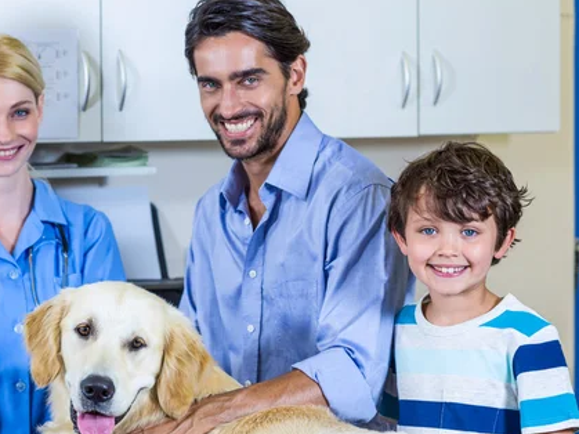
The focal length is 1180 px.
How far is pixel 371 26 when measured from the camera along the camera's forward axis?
3404mm

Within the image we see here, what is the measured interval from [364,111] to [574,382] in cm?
146

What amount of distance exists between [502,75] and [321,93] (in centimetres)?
60

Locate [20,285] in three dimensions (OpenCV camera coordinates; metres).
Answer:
(-0.54, 0.14, 2.34)

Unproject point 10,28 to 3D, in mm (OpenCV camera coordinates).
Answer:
(-705, -477, 2977)

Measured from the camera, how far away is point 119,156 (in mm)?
3237

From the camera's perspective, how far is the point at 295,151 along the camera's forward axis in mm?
2010

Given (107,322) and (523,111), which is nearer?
(107,322)

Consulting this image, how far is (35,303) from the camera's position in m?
2.32

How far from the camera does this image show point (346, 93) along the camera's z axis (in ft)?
11.1

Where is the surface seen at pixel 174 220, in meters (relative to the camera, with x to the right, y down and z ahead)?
(-0.35, 0.01, 3.60)

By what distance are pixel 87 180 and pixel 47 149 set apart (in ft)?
0.61

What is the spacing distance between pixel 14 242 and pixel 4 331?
0.59 ft

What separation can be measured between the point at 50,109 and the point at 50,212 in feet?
2.36

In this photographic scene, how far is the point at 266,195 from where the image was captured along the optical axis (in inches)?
79.4

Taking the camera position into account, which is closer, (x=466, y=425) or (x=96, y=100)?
(x=466, y=425)

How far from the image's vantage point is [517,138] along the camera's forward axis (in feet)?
13.4

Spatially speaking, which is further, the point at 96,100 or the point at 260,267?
the point at 96,100

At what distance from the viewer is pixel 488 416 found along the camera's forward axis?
172 cm

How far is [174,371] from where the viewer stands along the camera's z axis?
68.0 inches

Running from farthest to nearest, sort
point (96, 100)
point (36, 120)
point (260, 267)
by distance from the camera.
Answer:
point (96, 100) > point (36, 120) > point (260, 267)

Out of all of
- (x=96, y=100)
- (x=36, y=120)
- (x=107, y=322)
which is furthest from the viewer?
(x=96, y=100)

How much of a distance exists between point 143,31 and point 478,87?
1.05 m
